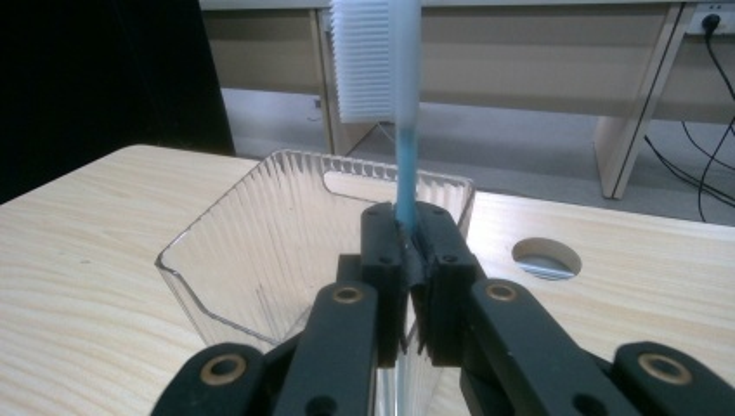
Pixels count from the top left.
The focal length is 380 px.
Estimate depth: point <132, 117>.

51.5 in

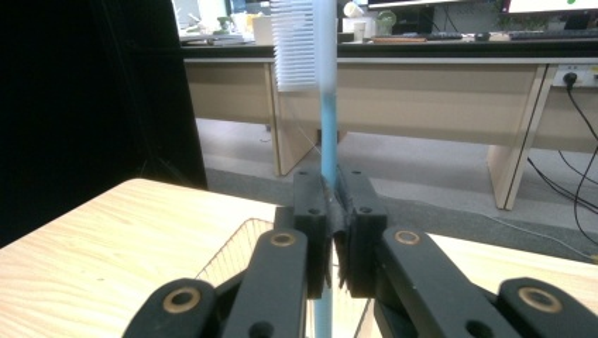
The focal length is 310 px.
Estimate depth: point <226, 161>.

86.2 in

